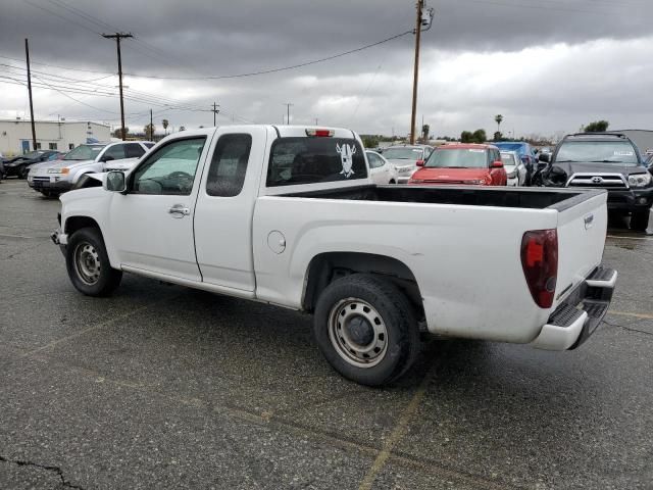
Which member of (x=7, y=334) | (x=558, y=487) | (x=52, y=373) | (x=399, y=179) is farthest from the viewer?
(x=399, y=179)

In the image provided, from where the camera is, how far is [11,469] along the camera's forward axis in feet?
9.23

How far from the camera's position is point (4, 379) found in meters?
3.88

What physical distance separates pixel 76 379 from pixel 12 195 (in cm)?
1783

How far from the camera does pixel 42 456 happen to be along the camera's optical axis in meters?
2.92

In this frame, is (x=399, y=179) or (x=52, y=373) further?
(x=399, y=179)

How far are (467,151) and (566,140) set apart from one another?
89.6 inches

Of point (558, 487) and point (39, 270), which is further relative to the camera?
point (39, 270)

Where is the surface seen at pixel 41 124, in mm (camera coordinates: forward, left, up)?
(76875, 40799, 17298)

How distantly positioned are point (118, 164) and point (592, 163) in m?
13.4

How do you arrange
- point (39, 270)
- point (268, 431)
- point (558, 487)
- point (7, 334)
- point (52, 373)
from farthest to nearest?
point (39, 270)
point (7, 334)
point (52, 373)
point (268, 431)
point (558, 487)

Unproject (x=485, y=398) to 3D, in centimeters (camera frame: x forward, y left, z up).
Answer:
(365, -108, -104)

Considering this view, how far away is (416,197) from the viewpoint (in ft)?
17.6

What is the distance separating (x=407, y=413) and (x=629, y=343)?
7.93 ft

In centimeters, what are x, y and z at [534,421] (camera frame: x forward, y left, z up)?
(334, -129, -109)

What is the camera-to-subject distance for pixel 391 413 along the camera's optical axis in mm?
3426

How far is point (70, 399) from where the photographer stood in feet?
11.7

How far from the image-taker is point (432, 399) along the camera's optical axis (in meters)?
3.63

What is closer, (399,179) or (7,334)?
(7,334)

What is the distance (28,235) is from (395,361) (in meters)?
9.22

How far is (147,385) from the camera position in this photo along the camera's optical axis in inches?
150

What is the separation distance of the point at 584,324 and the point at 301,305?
6.29 ft

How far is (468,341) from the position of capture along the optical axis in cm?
472
